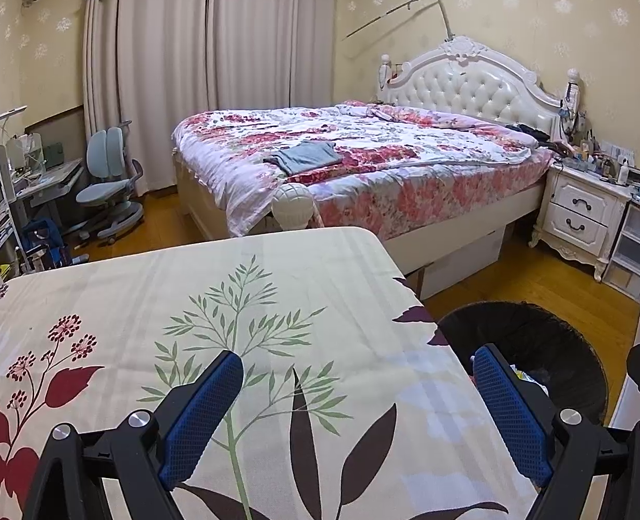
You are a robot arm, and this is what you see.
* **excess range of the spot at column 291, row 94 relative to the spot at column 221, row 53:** 55 centimetres
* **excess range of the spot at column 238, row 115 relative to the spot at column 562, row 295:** 68 centimetres
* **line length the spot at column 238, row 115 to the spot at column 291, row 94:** 121 centimetres
